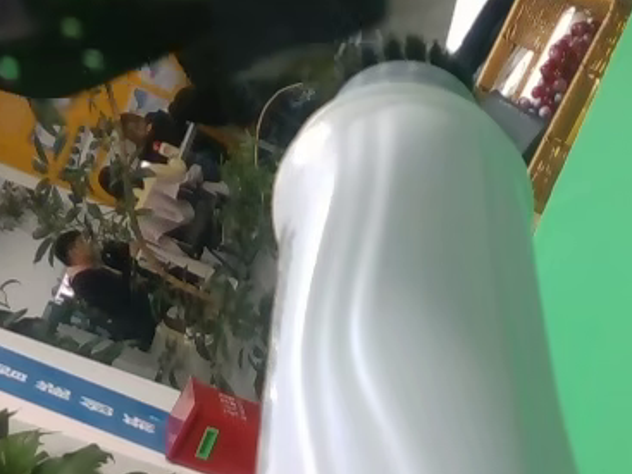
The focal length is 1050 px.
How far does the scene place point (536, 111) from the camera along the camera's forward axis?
125.9 cm

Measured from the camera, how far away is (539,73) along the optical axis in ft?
4.27

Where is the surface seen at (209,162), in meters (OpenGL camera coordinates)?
(-0.429, 0.298, -4.307)

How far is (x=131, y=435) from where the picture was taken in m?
2.40

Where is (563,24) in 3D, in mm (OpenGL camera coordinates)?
(306, 261, -1295)

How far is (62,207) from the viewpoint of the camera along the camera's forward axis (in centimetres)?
441.1

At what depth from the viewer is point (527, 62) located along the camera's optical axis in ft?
4.45

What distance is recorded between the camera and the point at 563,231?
0.70m

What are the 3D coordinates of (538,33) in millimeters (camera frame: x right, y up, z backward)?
(289, 264, -1366)

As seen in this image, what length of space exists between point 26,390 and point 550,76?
1.57 metres

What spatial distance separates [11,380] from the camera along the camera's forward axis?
2419 mm

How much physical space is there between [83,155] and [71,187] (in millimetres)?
145

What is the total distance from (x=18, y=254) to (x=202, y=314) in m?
0.87

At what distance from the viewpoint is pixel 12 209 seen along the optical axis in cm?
457.2

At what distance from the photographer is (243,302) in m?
4.32
